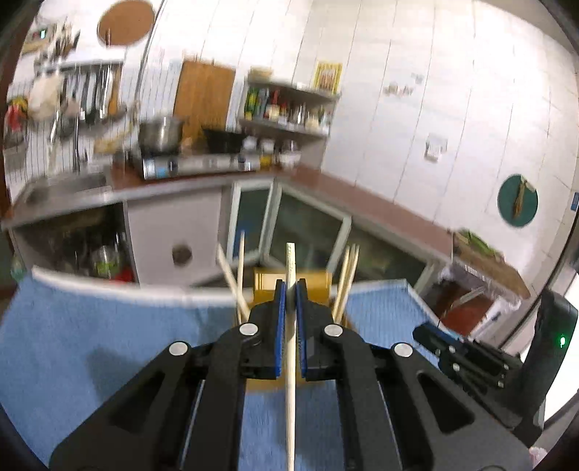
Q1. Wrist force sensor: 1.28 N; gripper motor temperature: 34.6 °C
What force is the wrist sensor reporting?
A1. The wrist sensor is reporting a force of 1.28 N.

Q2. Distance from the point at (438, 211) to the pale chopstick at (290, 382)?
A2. 159 cm

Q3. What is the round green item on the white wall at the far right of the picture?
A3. It is a round, dark green object with a brown part in the middle, mounted on the wall.

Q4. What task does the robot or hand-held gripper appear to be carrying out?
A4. It seems to be putting a thin pale stick into a yellow holder, or taking it out.

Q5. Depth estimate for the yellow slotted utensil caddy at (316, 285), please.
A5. 29 cm

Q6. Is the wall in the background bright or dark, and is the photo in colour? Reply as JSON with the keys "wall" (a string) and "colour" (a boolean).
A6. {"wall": "bright", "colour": true}

